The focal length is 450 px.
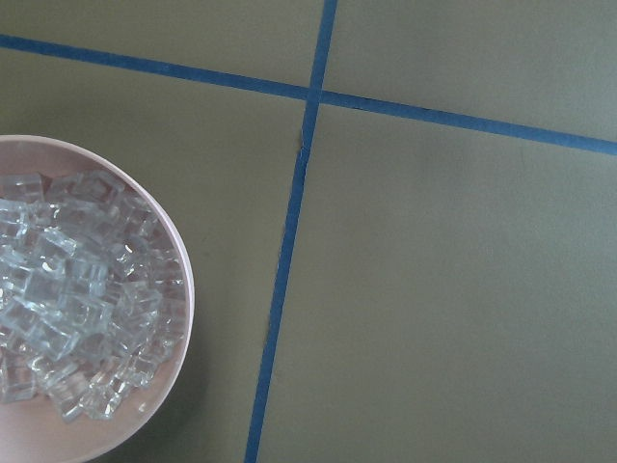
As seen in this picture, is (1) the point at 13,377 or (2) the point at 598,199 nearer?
(1) the point at 13,377

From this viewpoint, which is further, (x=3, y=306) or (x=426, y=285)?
(x=426, y=285)

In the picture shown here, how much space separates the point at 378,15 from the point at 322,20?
4.4cm

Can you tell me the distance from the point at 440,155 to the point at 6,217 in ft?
1.04

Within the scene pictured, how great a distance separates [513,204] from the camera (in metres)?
0.36

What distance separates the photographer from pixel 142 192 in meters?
0.27

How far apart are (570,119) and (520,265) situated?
4.89 inches

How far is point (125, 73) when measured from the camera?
1.158 ft

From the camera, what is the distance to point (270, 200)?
358mm

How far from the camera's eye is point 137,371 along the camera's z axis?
0.31 m

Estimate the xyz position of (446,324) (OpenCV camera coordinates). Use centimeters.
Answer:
(11.2, 7.7, 36.4)

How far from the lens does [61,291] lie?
303 mm

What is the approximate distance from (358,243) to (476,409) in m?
0.17

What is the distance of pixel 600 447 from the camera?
1.210 ft

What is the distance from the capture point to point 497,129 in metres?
0.36

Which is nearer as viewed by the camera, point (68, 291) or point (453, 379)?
point (68, 291)

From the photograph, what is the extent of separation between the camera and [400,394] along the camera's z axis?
14.40 inches

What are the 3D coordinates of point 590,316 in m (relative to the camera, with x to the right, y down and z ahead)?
(0.230, 0.071, 0.365)

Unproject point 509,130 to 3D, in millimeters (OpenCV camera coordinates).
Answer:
(160, -80, 357)

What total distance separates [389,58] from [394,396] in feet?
0.90

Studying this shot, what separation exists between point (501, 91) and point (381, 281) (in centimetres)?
18.0
